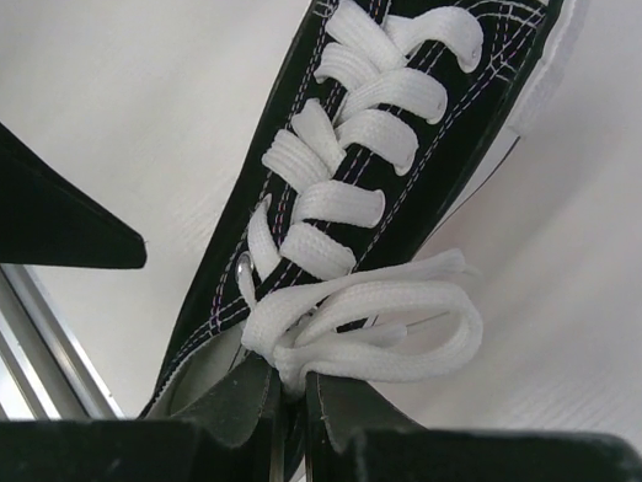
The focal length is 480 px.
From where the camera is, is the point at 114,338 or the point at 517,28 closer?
the point at 517,28

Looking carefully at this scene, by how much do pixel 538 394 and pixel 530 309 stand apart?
43 mm

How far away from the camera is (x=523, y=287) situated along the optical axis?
0.256 metres

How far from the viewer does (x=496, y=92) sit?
0.414 ft

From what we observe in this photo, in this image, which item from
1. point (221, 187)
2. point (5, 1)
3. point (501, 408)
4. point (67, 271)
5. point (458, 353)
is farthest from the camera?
point (5, 1)

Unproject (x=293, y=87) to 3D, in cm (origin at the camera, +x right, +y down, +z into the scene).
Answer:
(-0.8, -4.4, 14.0)

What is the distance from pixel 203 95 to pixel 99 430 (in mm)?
335

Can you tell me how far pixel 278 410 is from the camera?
0.081 metres

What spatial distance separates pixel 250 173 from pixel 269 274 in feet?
0.119

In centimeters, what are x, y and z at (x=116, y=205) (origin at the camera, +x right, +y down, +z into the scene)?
(-14.8, -2.5, 34.4)

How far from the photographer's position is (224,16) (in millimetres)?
347

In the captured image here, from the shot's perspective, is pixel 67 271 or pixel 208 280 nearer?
pixel 208 280

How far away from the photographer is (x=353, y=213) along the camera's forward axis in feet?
0.393

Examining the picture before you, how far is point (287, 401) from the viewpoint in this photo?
0.089 metres

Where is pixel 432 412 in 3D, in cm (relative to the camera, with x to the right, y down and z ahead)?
(6.0, 9.3, 25.7)

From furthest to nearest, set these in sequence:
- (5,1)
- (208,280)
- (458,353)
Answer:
(5,1) > (208,280) > (458,353)

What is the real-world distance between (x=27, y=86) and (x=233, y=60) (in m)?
0.189

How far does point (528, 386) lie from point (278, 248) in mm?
185

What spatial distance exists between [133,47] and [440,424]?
340 mm

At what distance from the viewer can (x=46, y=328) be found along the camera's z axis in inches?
13.57

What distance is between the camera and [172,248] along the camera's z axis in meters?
0.323

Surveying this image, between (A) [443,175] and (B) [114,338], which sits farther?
(B) [114,338]

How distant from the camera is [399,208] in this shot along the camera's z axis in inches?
4.93
